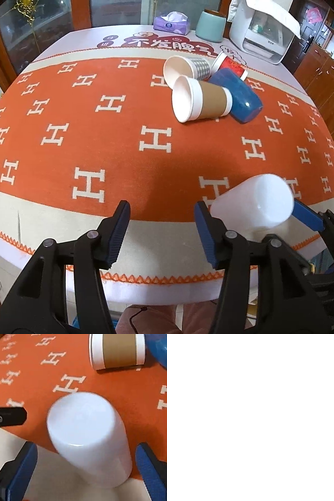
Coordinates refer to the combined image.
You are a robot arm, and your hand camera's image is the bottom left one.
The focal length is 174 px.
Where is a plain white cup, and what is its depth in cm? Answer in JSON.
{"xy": [89, 439], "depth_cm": 10.6}
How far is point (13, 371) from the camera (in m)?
0.395
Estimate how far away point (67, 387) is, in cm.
29.0
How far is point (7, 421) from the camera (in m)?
0.142
